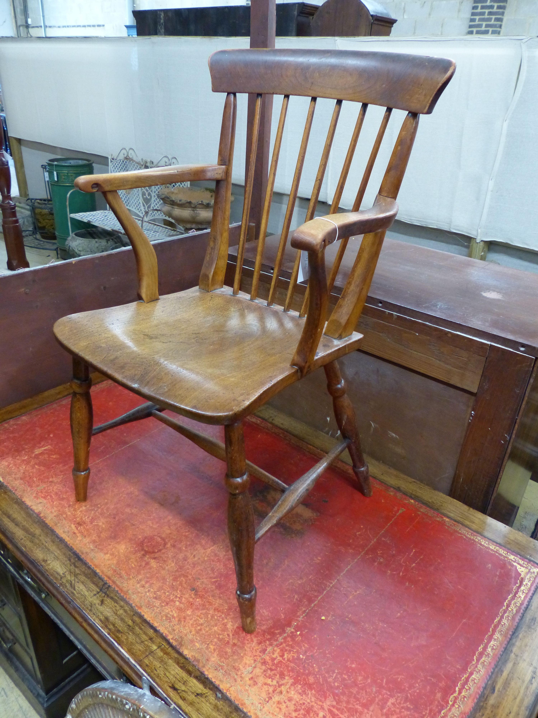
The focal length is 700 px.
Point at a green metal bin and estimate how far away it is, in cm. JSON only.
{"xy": [76, 198], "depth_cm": 443.6}
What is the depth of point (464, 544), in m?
1.69
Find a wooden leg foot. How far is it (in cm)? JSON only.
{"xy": [240, 525], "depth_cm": 135.2}
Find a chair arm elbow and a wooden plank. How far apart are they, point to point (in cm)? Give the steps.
Chair arm elbow: pixel (151, 177), depth: about 157.2 cm
Wooden plank: pixel (422, 350), depth: about 175.8 cm
Difference across the image: about 75.6 cm
Depth difference = 175.8 - 157.2 = 18.6 cm
Distance = sqrt(difference across the image^2 + depth difference^2) = sqrt(75.6^2 + 18.6^2) = 77.9 cm
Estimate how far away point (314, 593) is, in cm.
154.2
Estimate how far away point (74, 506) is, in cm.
171.5
